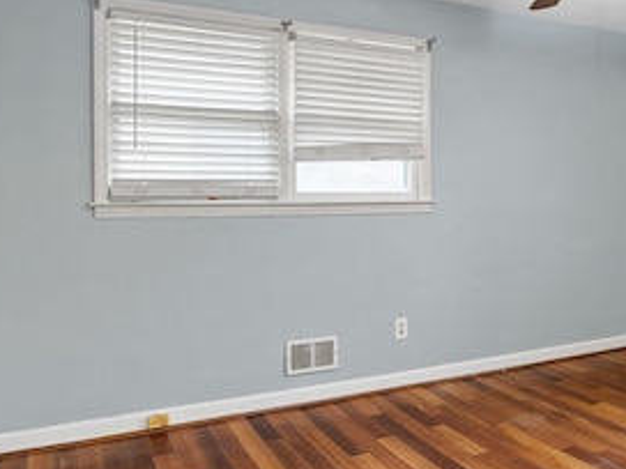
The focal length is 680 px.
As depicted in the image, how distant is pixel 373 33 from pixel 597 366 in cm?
275

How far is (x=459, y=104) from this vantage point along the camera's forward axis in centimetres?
445

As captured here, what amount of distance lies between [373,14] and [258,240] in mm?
1552

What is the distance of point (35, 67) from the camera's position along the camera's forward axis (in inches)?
144

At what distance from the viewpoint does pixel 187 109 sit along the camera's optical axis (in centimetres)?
388

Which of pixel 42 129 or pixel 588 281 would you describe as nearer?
pixel 42 129

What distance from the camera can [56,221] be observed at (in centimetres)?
373

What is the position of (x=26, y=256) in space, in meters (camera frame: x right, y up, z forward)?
(-1.30, -0.09, 3.70)

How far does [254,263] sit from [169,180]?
64 cm

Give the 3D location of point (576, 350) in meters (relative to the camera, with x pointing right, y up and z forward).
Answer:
(1.97, -0.88, 4.85)

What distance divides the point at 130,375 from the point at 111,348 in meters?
0.17

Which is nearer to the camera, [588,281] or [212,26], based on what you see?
[212,26]

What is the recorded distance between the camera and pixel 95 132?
375 cm

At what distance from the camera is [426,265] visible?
4426 mm

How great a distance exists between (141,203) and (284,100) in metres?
0.95

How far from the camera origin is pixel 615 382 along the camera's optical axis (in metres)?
4.16

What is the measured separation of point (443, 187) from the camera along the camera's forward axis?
4.44m

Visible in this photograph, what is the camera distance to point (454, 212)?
14.7 ft

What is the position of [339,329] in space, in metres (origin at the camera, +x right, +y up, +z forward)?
(0.19, -0.57, 4.23)

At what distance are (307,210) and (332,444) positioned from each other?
1.35 metres
